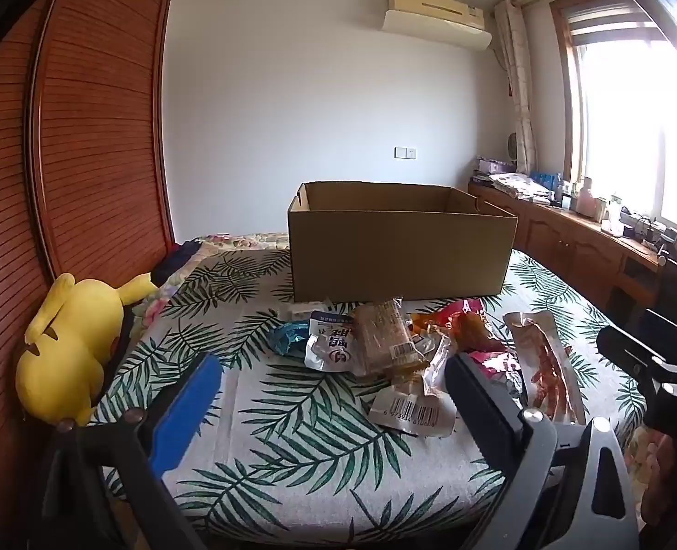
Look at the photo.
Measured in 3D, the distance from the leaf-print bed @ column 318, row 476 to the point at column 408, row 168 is 87.3 inches.
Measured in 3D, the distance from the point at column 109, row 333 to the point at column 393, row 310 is 23.2 inches.
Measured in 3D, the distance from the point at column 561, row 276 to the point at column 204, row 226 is 99.6 inches.
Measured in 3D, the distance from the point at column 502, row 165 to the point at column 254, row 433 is 91.4 inches.
